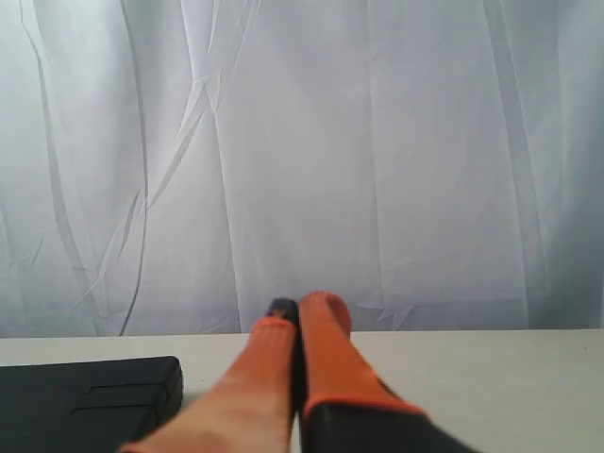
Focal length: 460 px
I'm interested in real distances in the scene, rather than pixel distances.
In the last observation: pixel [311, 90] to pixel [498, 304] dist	45.0 cm.
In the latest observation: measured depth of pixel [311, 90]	72.5 cm.
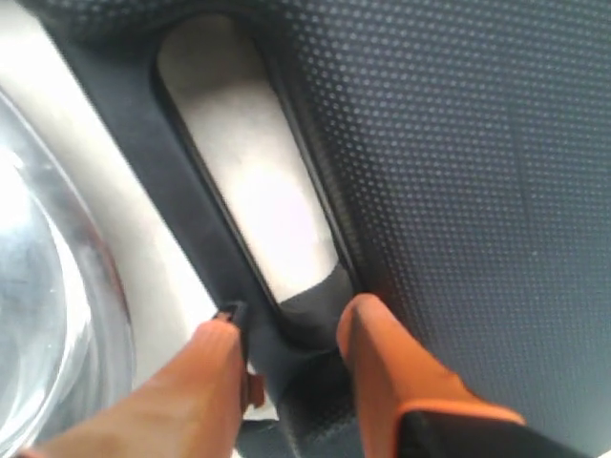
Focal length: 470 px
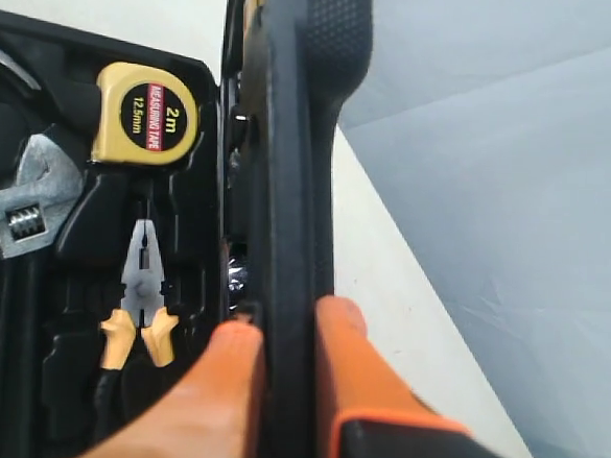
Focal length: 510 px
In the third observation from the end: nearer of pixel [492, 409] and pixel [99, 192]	Pixel [492, 409].
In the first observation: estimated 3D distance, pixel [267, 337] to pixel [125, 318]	81.8 cm.
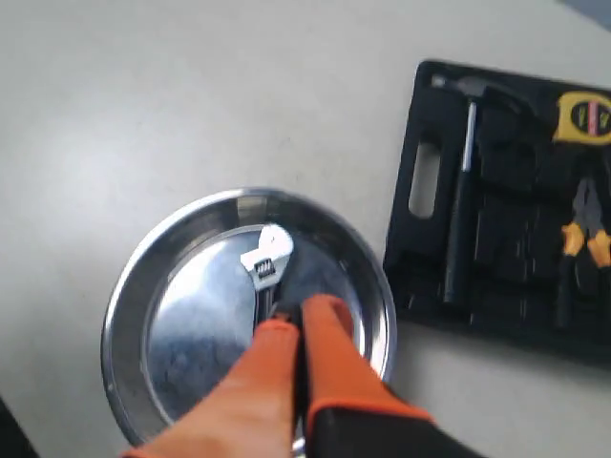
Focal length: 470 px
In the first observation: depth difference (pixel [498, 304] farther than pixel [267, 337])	65.4 cm.
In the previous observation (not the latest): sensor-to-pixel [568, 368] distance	56.1 cm.
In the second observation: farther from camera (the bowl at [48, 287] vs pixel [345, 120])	The bowl at [48, 287].
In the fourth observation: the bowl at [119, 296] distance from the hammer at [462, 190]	32.2 cm.
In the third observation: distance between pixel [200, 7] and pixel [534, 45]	24.3 cm.
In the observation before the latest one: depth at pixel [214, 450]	6.4 cm.
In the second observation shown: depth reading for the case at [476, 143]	12.1 cm.
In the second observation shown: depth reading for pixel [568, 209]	13.5 cm.
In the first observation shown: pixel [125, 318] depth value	83.1 cm.
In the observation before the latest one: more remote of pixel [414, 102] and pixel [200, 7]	Pixel [414, 102].
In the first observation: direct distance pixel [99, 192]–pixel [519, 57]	69.8 cm.
